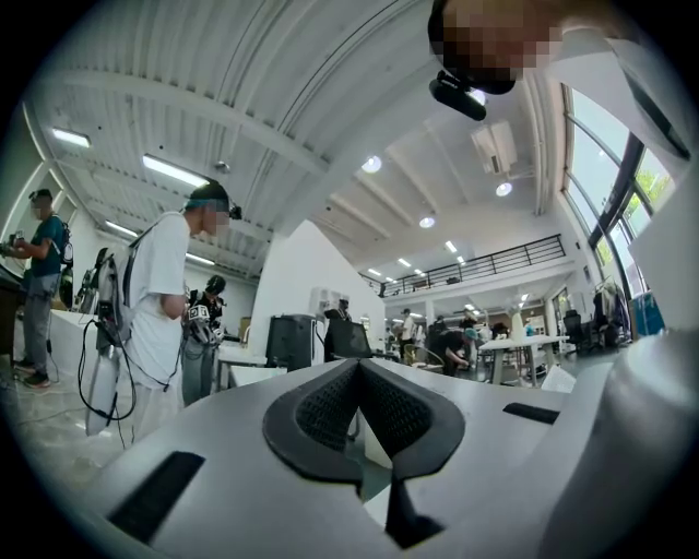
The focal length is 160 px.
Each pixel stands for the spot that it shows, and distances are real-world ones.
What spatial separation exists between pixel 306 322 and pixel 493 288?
564.6 centimetres

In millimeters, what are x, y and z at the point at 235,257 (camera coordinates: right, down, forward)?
(-3015, -541, 3694)

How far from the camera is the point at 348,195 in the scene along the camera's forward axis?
5.76 m

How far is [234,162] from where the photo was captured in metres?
1.51

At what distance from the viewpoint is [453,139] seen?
3189 millimetres

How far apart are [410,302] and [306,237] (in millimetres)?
4687

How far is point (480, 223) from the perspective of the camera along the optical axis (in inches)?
202.65

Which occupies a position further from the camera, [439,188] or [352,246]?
[352,246]

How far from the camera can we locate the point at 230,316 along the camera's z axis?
400.1cm

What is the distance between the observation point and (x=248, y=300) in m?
4.47

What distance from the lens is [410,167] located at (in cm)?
442.6

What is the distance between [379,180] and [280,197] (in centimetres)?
411.6

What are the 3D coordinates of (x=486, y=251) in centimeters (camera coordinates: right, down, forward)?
(479.6, -95.4, 494.0)

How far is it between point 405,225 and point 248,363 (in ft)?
24.50

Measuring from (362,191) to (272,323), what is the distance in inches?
209.21

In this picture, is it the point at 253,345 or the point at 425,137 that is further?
the point at 425,137

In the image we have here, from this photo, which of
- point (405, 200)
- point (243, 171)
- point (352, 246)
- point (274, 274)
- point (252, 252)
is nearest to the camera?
point (243, 171)

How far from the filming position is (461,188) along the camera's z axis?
4.74 meters

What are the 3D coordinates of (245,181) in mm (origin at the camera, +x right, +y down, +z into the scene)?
(-1459, -1310, 1814)

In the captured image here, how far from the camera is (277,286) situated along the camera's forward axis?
2635 mm

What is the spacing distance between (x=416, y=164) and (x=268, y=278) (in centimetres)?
516.4

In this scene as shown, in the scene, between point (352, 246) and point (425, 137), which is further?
point (352, 246)

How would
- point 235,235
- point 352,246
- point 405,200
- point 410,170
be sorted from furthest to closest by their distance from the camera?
point 352,246
point 405,200
point 410,170
point 235,235
